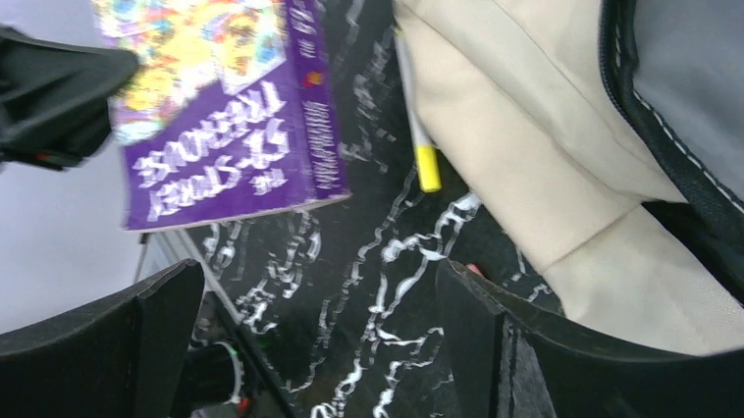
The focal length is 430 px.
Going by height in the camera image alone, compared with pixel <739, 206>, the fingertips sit lower.
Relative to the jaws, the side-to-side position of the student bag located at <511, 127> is 10.5 centimetres right.
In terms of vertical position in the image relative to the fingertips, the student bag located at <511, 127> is further up.
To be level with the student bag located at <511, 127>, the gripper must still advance 10.7 centimetres.
